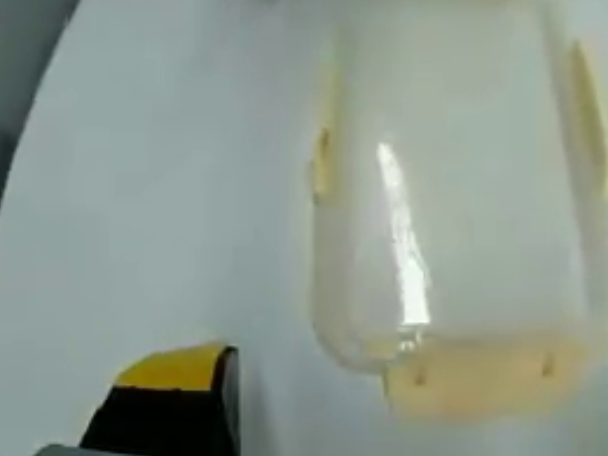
ok so the spot at (412, 445) and the spot at (47, 206), which one is further away from the camera in this shot
Reply in plain English.
The spot at (47, 206) is the farther one.

How far is it from the spot at (412, 445) over to the spot at (342, 263)? Report lengths in inches. Round it. Reply in plain English.
It comes to 3 in.

the depth at the spot at (478, 265)? Report lengths in inches. Round it. Reply in plain English.
It's about 7 in away.

Along the viewing direction, how far away is the spot at (300, 384)? Report lengths in inches. Round it. Reply in plain English.
Its depth is about 6 in.

Is the spot at (461, 300) less than 4 in away from where the picture was taken? Write 1 for yes and 0 for no.
0

